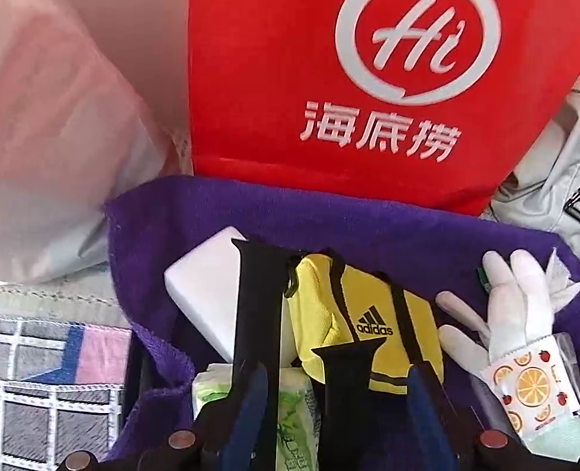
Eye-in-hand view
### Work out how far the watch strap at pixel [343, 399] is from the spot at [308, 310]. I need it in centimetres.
About 4.2 cm

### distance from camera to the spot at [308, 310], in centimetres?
About 15.1 cm

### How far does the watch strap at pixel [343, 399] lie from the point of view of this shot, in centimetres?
About 14.5 cm

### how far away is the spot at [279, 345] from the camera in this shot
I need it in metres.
About 0.153 m

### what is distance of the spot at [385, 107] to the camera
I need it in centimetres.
About 19.0 cm

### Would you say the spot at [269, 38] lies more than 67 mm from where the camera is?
Yes

